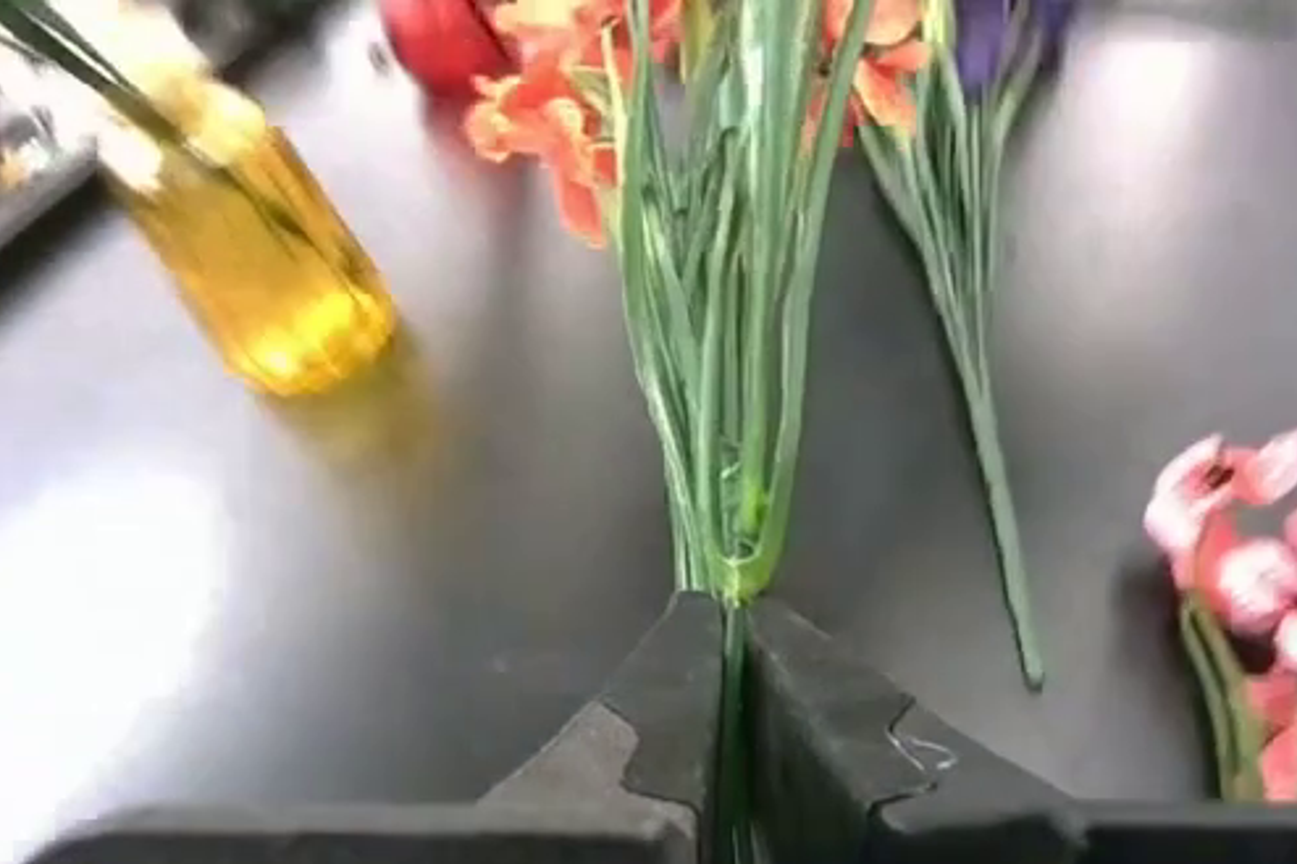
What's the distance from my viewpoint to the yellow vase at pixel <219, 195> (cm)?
Approximately 27 centimetres.
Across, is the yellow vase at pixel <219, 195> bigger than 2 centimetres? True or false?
true
